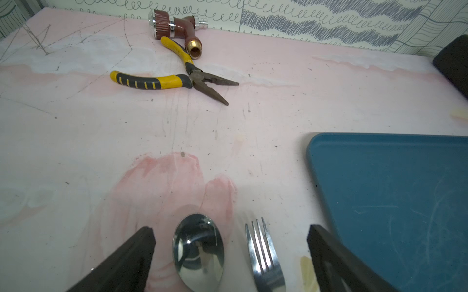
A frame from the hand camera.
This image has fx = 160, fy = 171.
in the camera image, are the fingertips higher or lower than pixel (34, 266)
higher
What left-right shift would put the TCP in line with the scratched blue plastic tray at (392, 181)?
18.1 centimeters right
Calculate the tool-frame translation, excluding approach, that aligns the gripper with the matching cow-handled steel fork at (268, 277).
2.9 centimeters right, 5.6 centimeters down
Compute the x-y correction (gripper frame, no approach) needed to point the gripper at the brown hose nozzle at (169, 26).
10.2 centimeters left, 12.7 centimeters up
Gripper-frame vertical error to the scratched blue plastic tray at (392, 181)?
3.2 centimeters down
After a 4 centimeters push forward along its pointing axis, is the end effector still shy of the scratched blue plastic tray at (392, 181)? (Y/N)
Y
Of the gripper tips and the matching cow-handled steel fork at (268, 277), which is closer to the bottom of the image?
the matching cow-handled steel fork at (268, 277)
